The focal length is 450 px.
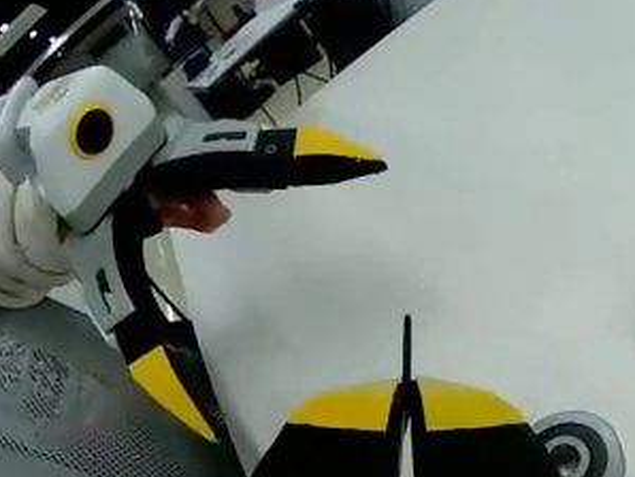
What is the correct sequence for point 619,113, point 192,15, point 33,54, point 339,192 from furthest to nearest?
point 33,54 > point 192,15 > point 339,192 > point 619,113

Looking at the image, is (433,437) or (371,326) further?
(371,326)

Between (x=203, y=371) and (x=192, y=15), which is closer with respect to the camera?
(x=203, y=371)

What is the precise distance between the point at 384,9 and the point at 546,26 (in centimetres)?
227.0

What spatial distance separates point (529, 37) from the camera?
373 millimetres

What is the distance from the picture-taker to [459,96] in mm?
377

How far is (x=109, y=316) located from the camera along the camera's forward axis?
19.9 cm

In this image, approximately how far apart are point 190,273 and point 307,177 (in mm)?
275

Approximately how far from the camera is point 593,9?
0.34 metres

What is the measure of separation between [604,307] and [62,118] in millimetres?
261

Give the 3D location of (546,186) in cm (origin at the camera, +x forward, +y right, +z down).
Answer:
(24.1, 13.5, -2.8)

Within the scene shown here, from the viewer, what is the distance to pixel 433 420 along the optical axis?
8.8 cm

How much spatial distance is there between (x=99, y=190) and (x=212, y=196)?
3.16 inches

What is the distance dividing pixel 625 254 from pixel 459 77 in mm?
279

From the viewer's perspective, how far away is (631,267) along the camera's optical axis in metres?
0.17

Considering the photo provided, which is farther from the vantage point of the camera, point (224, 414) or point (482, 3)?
point (482, 3)

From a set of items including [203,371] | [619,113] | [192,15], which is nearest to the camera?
[619,113]

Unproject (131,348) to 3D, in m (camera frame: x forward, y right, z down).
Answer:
(0.191, -0.086, 0.052)

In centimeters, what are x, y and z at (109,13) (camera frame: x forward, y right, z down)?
(465.2, -268.4, -259.5)

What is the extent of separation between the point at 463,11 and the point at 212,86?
0.38 m

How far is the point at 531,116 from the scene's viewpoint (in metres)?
0.29

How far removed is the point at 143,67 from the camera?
498.1 cm

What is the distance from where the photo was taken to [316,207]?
1.294 ft
